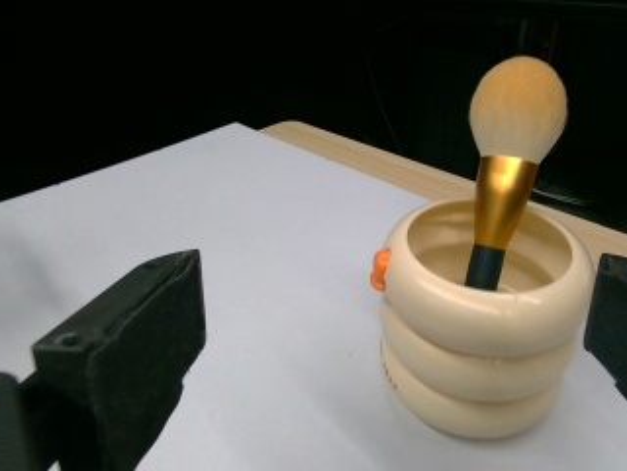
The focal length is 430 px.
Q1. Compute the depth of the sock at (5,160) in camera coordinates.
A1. not in this picture

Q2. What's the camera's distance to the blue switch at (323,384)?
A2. not in the image

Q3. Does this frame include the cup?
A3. yes

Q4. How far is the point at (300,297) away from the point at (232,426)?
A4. 4.2 inches

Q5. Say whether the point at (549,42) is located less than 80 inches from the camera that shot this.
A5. yes

